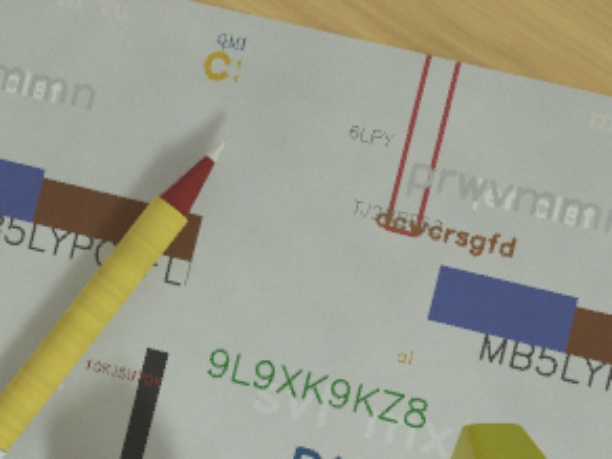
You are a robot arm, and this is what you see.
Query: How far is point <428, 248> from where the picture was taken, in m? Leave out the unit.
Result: 0.400
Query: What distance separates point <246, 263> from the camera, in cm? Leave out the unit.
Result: 39.4
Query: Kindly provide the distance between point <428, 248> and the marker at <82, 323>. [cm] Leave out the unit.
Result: 11.1
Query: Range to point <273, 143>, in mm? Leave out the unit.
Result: 398
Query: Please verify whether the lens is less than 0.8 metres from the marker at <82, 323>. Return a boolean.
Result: true
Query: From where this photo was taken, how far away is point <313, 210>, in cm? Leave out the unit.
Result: 39.7
